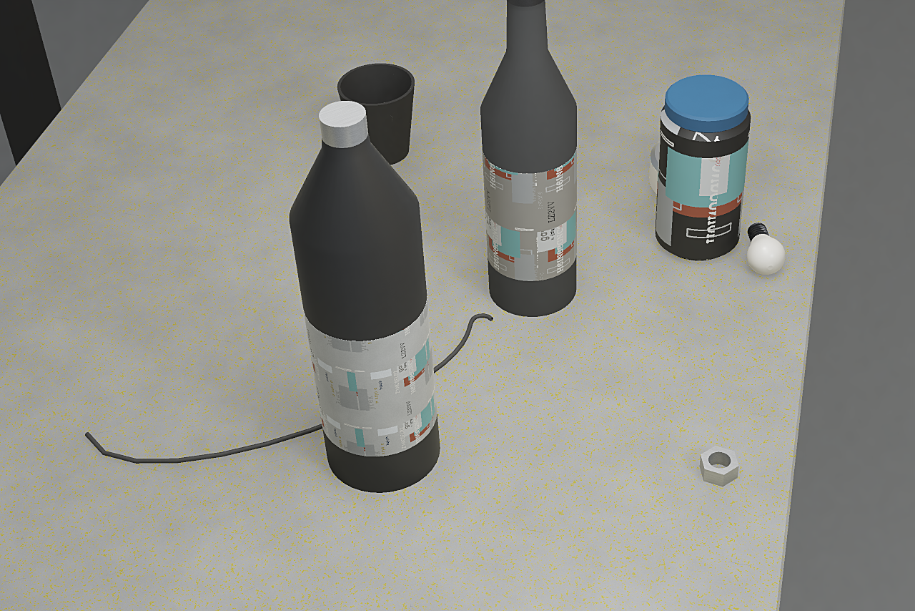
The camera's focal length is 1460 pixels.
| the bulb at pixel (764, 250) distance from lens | 4 ft |
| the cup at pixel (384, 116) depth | 5 ft |
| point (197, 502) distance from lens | 4 ft |
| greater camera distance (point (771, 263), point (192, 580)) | Point (771, 263) |
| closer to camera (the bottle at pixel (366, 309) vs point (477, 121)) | The bottle at pixel (366, 309) |
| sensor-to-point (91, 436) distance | 4 ft |
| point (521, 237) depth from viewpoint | 4 ft |
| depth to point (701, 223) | 4 ft |
